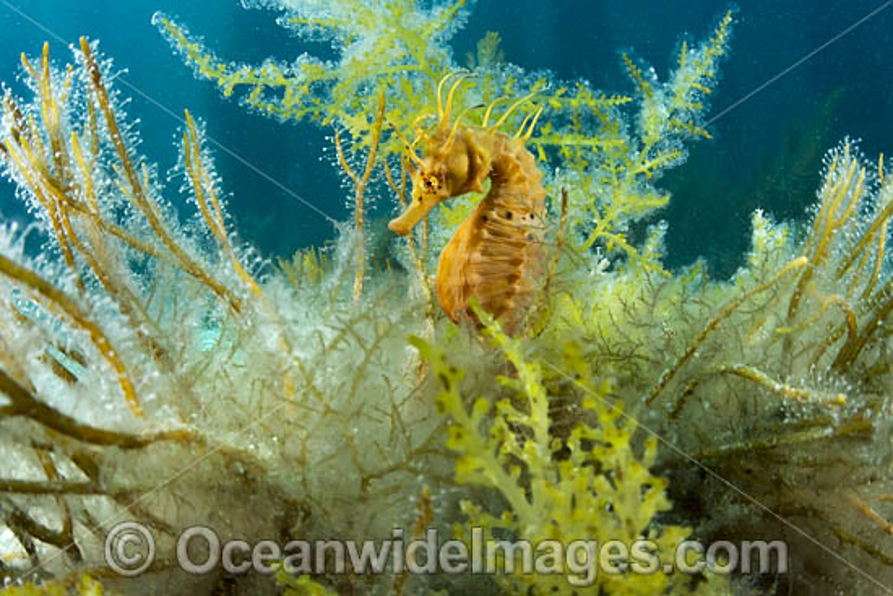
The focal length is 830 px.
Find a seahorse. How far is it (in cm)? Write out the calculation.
Pixel: (492, 224)
Endpoints: (460, 78), (509, 332)
Apparent span = sqrt((509 - 460)**2 + (332 - 78)**2) = 259 px
Real span ~ 8.0 cm
Depth = focal length * real span / apparent span = 830 * 8.0 / 259 = 25.6 cm
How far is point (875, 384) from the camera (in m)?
0.216
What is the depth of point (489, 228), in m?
0.256
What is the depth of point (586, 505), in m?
0.166
